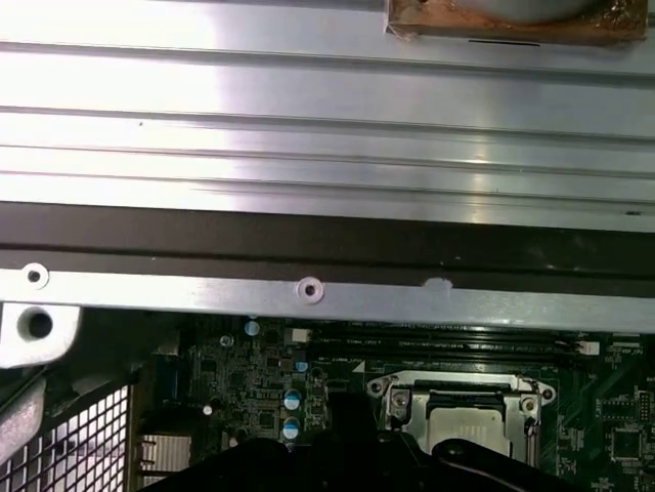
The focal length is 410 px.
need distance the spot at pixel [547, 159] to the spot at pixel [583, 218]
In meters, please. A rough figure will do. Just the number.

0.04

In this photo, does the spot at pixel [190, 214] lie less than 0.1 meters from the point the shot was taken from?

Yes

Depth of the spot at pixel [547, 159] from the viewer? In meters, please. A rough figure will do. Just the number.

0.26

